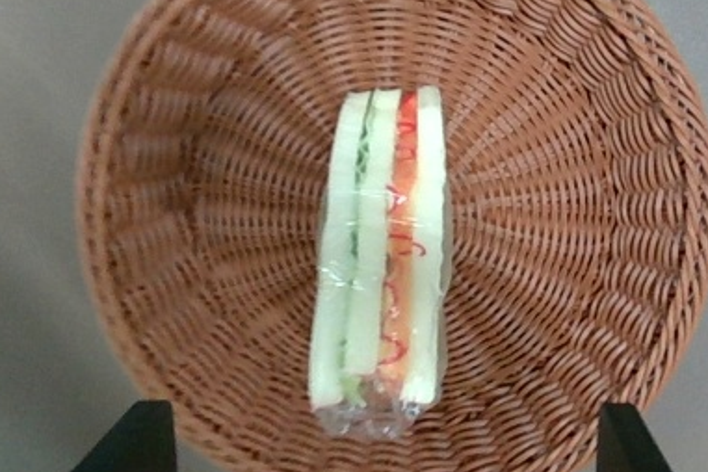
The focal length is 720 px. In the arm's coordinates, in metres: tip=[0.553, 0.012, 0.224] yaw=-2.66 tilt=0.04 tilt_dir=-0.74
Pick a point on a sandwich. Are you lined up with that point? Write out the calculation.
Sandwich: at (381, 285)
Where the gripper would land: (417, 276)
Gap right in the picture: about -0.013 m
Gap up in the picture: about -0.002 m
Picture right, in the arm's axes = (cos(yaw), sin(yaw)) = (cos(-2.66), sin(-2.66)) = (-0.886, -0.463)
Picture up, in the arm's axes = (-sin(yaw), cos(yaw)) = (0.463, -0.886)
Move = gap right * picture right + gap up * picture up = -0.013 * (-0.886, -0.463) + (-0.002) * (0.463, -0.886) = (0.011, 0.008) m
Target = tip + move = (0.553, 0.012) + (0.011, 0.008) = (0.564, 0.020) m
Length of the move = sqrt(0.011^2 + 0.008^2) = 0.014 m
Lined up (within 0.02 m)? 0.014 < 0.02, so yes
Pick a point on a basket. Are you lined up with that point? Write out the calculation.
Basket: at (590, 101)
Where the gripper would land: (417, 276)
Gap right in the picture: about 0.084 m
Gap up in the picture: about 0.066 m
Picture right, in the arm's axes = (cos(yaw), sin(yaw)) = (cos(-2.66), sin(-2.66)) = (-0.886, -0.463)
Picture up, in the arm's axes = (-sin(yaw), cos(yaw)) = (0.463, -0.886)
Move = gap right * picture right + gap up * picture up = 0.084 * (-0.886, -0.463) + 0.066 * (0.463, -0.886) = (-0.044, -0.097) m
Target = tip + move = (0.553, 0.012) + (-0.044, -0.097) = (0.509, -0.085) m
Length of the move = sqrt((-0.044)^2 + (-0.097)^2) = 0.107 m
Lined up (within 0.02 m)? 0.107 >= 0.02, so no
